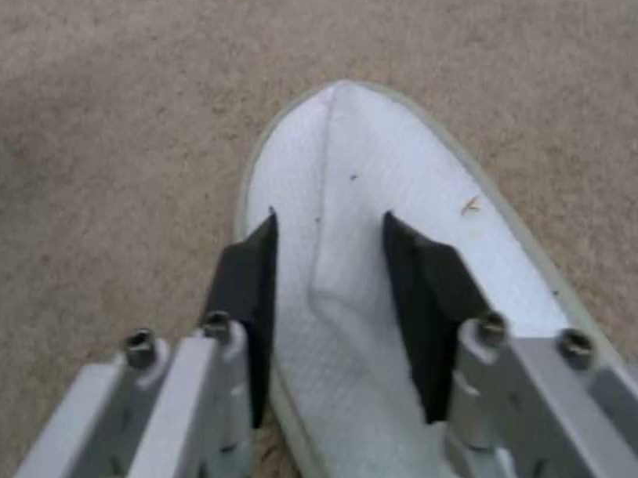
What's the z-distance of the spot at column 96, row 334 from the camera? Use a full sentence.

Measured from the camera, the spot at column 96, row 334 is 6.2 inches away.

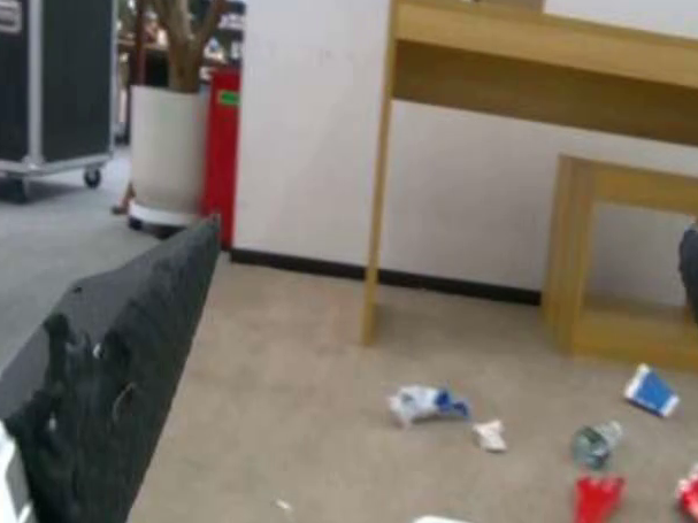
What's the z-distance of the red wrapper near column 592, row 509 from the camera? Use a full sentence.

Measured from the camera, the red wrapper near column 592, row 509 is 39.2 inches away.

